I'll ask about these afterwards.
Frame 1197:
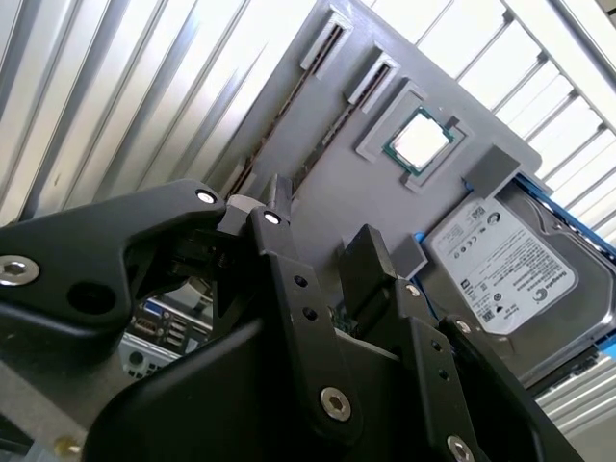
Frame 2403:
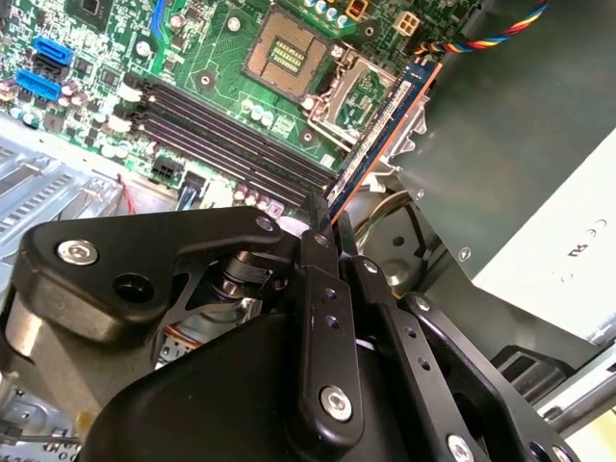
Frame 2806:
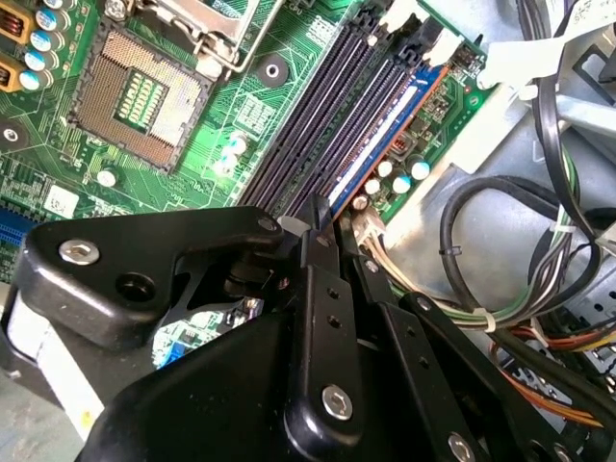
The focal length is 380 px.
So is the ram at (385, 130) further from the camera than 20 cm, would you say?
No

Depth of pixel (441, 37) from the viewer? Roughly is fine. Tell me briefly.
Approximately 13 cm.

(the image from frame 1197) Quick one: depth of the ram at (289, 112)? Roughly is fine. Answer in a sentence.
The ram at (289, 112) sits about 26 cm away.

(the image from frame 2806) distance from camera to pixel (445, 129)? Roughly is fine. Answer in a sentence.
It's about 16 cm away.

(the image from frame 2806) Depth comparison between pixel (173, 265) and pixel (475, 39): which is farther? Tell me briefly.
Looks like pixel (475, 39).

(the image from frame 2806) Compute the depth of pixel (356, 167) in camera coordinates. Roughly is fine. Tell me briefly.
Around 15 cm.

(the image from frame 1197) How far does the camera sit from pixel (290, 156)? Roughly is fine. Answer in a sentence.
It's 27 cm away.

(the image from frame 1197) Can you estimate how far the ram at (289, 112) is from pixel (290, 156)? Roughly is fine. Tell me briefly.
Estimated: 3 cm.

